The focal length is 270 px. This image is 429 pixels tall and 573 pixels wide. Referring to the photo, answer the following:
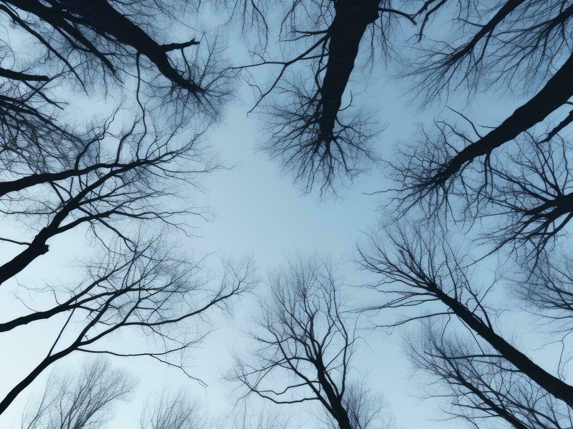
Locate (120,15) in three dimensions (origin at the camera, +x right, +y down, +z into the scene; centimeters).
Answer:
(-266, -317, 423)

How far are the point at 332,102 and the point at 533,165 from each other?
12.9 ft

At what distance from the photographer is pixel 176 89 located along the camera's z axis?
5.86 meters

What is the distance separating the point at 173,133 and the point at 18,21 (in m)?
2.85

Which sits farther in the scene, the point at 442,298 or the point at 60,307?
the point at 442,298

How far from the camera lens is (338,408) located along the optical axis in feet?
21.7

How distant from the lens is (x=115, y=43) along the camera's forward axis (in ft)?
16.6

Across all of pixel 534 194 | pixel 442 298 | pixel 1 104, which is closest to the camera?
pixel 1 104

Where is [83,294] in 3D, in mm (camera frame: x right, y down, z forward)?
(-3594, 1404, 4616)

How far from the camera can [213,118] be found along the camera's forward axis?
636 cm

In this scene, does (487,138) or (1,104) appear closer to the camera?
(1,104)

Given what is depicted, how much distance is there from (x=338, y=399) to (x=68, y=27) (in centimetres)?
930

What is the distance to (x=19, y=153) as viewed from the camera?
14.4ft

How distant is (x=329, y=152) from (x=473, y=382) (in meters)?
6.73

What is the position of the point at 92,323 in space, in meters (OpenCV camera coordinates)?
(-3.43, 1.91, 4.62)

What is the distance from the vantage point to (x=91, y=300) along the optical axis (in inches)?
183

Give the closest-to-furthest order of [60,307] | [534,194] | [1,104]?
[1,104]
[60,307]
[534,194]

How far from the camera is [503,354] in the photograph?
17.7 feet

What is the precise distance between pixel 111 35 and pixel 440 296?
28.1ft

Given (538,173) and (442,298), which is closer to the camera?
(538,173)

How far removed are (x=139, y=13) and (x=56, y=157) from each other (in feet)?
9.83

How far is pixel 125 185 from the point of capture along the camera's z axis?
5842 mm

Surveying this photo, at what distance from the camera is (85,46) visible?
4.87 metres
